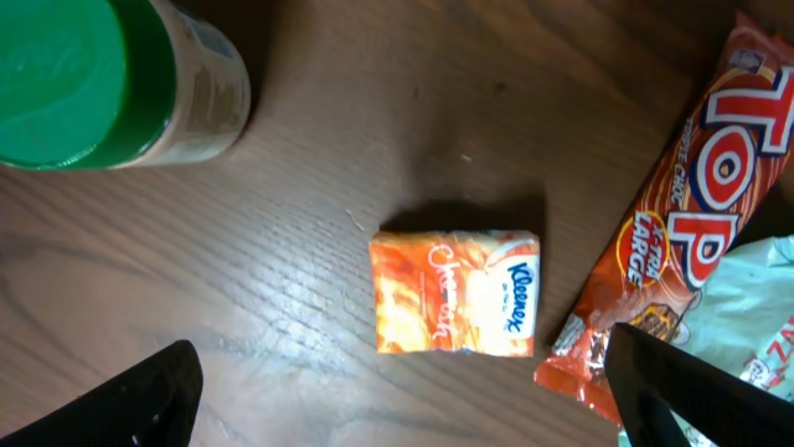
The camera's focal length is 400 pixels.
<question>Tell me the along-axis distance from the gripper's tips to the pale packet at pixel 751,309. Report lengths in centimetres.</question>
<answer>About 6.1 cm.</answer>
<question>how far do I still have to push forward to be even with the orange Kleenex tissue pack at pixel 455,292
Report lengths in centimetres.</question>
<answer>About 7.0 cm.</answer>
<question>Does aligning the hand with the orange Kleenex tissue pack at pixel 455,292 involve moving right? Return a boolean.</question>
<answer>True</answer>
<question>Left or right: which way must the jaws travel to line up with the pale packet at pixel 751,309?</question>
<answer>Right.</answer>
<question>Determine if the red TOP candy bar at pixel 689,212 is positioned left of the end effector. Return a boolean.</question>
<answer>False</answer>
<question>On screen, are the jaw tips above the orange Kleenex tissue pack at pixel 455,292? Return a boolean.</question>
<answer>False.</answer>
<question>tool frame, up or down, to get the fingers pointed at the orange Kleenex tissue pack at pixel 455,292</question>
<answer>Down.</answer>
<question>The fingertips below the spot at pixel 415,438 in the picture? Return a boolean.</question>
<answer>False.</answer>
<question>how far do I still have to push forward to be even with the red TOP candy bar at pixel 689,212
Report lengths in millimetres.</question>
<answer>About 75 mm.</answer>
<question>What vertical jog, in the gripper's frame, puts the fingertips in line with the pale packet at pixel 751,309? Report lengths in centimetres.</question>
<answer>Down: 2.8 cm.</answer>
